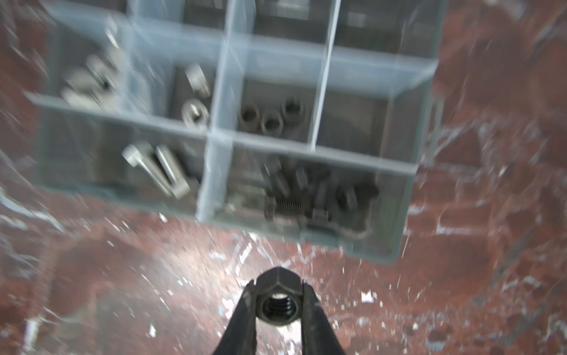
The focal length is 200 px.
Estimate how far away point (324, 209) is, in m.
0.178
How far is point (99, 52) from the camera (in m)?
0.194
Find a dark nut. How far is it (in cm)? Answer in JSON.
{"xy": [292, 106], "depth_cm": 18.9}
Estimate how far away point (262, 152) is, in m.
0.197
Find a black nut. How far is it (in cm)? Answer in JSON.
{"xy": [278, 284], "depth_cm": 8.7}
